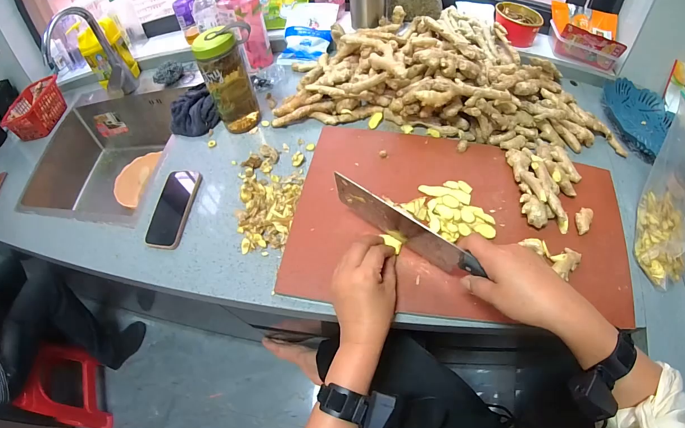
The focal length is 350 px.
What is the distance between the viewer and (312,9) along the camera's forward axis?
71.1 cm

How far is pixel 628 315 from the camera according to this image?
359 millimetres

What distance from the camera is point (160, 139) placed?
937 millimetres

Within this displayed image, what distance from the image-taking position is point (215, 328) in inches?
49.66

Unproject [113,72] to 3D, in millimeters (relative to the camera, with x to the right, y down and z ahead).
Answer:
(-603, -371, 694)

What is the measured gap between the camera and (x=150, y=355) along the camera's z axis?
1.222 metres

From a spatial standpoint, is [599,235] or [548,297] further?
[599,235]

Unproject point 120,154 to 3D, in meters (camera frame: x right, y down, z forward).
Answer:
(-0.751, -0.207, 0.973)

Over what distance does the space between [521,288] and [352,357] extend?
20.6 centimetres

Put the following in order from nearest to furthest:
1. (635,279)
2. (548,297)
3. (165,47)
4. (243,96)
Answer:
(548,297) < (635,279) < (243,96) < (165,47)

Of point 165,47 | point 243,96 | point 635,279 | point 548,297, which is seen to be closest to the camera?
point 548,297

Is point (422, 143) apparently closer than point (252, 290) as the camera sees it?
No

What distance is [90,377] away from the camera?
1054 millimetres

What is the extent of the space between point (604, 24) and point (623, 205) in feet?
1.697

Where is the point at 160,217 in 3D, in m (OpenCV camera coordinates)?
(-0.315, 0.002, 0.537)

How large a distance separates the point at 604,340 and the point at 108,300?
1637mm

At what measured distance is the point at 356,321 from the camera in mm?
382

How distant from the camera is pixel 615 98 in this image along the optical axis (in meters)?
0.589

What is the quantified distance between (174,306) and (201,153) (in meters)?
0.900

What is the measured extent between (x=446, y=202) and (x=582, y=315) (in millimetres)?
265

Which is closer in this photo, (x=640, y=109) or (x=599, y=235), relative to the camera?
(x=599, y=235)

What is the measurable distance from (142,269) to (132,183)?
465 millimetres

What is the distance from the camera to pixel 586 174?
485 mm
